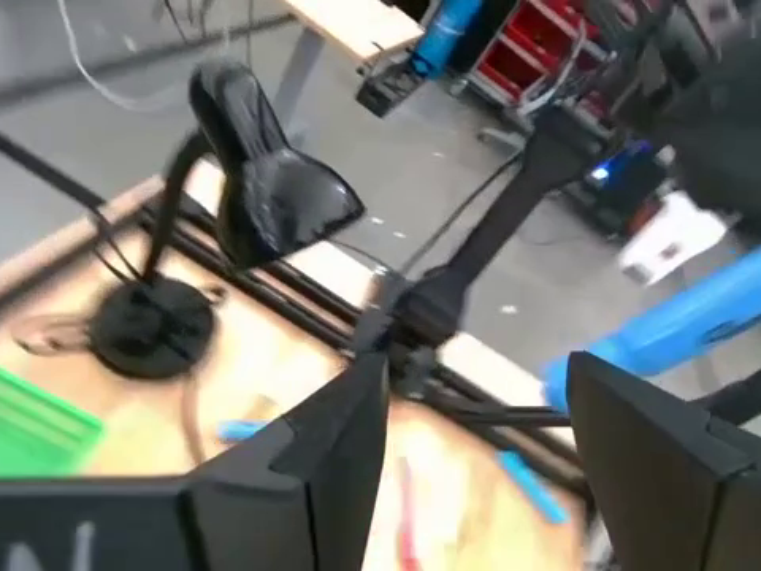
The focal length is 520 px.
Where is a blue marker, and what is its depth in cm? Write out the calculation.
Position in the image: (520, 475)
Edges: (503, 452), (562, 523)
Apparent size = √((562 - 503)² + (523 - 452)²) = 92 px
Physical size ≈ 12.3 cm
Depth = focal length · physical size / apparent size = 520 · 12.3 / 92 = 69.5 cm
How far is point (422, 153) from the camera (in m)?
3.242
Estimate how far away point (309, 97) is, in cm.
290.3
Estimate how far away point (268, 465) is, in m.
0.061
